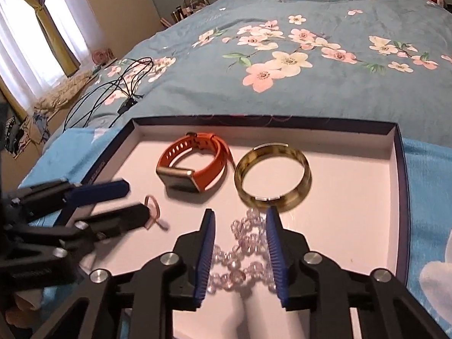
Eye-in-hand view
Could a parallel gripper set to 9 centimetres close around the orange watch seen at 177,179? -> Yes
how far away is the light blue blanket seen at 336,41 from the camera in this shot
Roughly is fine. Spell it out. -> Fifty-five centimetres
